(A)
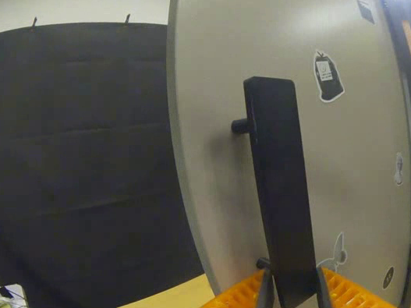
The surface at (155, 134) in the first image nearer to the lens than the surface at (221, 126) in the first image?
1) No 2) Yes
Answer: 1) No
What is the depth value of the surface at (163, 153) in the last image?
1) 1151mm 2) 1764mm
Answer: 1) 1151mm
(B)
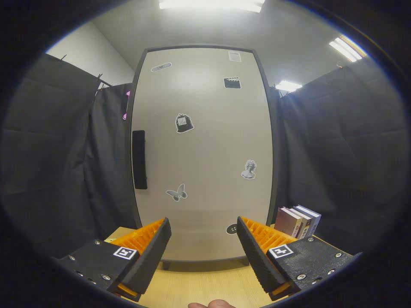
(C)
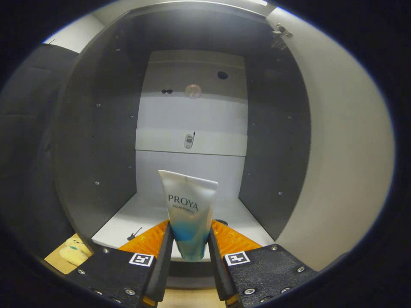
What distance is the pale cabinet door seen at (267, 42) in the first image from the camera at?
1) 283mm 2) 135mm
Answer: 2) 135mm
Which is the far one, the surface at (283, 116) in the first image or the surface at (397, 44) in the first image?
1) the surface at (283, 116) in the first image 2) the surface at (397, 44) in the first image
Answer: 2) the surface at (397, 44) in the first image
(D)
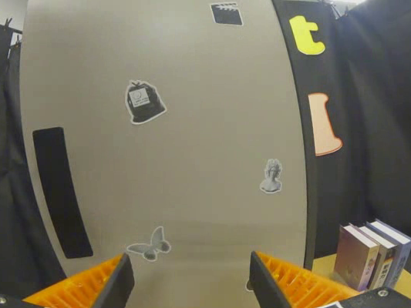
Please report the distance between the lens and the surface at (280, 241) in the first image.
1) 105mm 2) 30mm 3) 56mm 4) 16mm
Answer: 1) 105mm
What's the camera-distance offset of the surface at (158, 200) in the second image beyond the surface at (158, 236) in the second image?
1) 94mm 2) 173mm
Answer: 2) 173mm
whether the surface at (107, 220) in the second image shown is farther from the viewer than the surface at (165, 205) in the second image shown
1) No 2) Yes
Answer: 2) Yes
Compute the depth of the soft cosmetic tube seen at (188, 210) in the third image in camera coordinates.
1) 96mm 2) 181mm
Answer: 1) 96mm
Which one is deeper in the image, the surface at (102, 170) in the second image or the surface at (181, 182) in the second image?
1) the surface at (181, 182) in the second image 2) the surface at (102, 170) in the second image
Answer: 2) the surface at (102, 170) in the second image
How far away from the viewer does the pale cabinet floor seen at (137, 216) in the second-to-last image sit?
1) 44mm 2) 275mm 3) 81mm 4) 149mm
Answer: 2) 275mm
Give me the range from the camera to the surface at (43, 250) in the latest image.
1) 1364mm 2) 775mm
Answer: 2) 775mm
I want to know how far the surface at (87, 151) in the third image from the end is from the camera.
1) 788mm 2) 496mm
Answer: 1) 788mm
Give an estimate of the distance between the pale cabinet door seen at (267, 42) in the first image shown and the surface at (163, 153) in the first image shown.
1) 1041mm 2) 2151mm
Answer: 1) 1041mm
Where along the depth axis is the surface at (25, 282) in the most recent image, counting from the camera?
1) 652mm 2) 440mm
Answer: 1) 652mm
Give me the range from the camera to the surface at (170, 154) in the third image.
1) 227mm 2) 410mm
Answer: 2) 410mm
